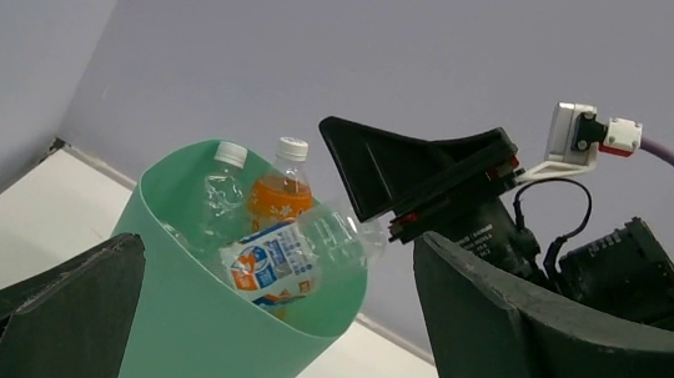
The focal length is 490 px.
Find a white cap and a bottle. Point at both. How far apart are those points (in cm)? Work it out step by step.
White cap: at (292, 149), depth ≈ 46.4 cm
Bottle: at (282, 196), depth ≈ 46.4 cm
Offset across the image ≈ 4.6 cm
Depth offset = 46.4 - 46.4 = 0.0 cm
Straight-line distance = sqrt(offset across the image^2 + depth offset^2) = sqrt(4.6^2 + 0.0^2) = 4.6 cm
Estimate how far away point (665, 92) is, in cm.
69.5
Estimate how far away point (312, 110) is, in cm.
74.7
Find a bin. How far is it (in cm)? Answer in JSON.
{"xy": [207, 358], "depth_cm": 35.5}
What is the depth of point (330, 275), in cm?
44.0
